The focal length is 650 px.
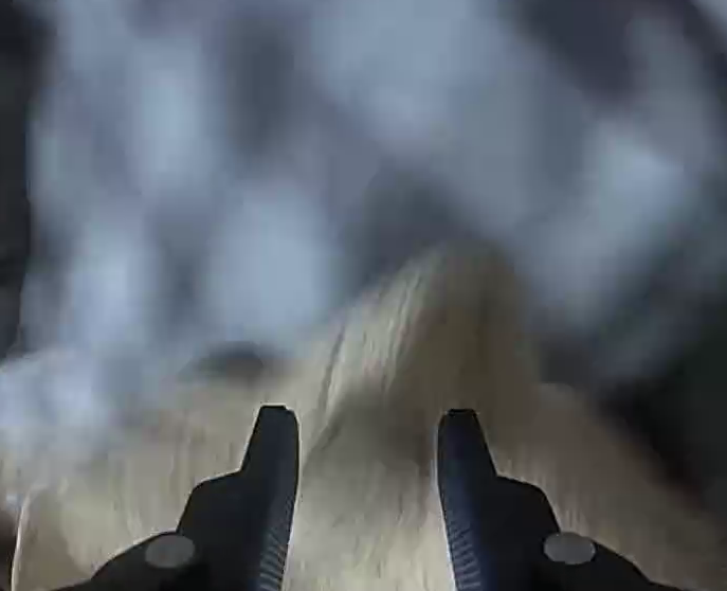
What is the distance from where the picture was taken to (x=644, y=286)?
259 mm

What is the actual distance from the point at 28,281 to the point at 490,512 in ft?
2.34

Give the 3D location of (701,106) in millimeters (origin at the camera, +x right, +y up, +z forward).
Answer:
(134, 73, 226)

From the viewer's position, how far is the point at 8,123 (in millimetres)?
589

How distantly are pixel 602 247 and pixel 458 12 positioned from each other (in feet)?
0.44

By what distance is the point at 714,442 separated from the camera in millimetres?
248

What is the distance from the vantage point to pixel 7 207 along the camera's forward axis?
624 mm

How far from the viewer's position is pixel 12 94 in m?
0.58

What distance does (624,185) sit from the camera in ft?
0.85

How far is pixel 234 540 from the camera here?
0.289ft

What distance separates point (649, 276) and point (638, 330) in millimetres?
24

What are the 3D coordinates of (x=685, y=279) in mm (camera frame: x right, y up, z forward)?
(132, 6, 246)

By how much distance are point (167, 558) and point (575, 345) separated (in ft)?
0.78

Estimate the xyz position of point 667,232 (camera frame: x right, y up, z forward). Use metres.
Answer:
(0.125, 0.025, 0.247)

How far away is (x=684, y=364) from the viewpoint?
0.25m

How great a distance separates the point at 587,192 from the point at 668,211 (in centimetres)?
3.8

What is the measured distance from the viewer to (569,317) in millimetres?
285
